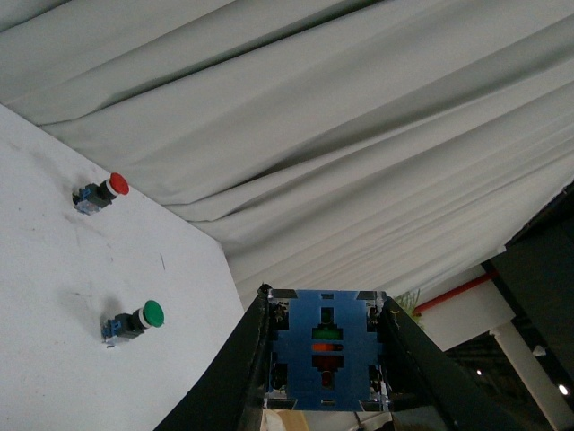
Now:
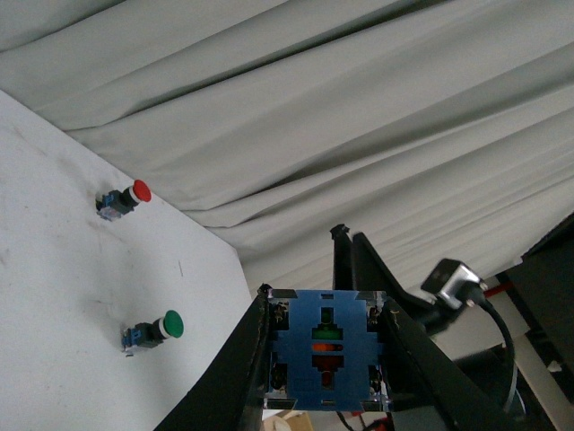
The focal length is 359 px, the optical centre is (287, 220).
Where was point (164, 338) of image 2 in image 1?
[145, 327]
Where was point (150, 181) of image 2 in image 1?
[128, 175]
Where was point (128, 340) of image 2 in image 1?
[108, 331]
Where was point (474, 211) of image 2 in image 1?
[456, 200]
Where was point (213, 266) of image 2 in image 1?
[197, 259]
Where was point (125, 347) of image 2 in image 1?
[105, 337]
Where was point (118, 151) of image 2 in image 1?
[95, 145]
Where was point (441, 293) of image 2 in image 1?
moved
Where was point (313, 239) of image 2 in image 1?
[299, 230]
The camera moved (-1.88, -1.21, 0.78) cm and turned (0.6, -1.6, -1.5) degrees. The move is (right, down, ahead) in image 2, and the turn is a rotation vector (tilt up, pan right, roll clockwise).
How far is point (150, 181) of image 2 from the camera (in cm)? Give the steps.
In image 1: (128, 175)
Lens distortion: small
Corrected for the turn = (128, 175) rotated by (-0.6, 1.6, 1.5) degrees = (141, 175)
Shift in x = 141 − 150 = -9 px, too small to triangulate
Depth ≈ 69.4 cm
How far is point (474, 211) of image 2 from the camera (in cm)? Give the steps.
In image 1: (456, 200)
Lens distortion: small
Corrected for the turn = (456, 200) rotated by (-0.6, 1.6, 1.5) degrees = (469, 208)
Shift in x = 469 − 474 = -5 px, too small to triangulate
Depth ≈ 127.2 cm
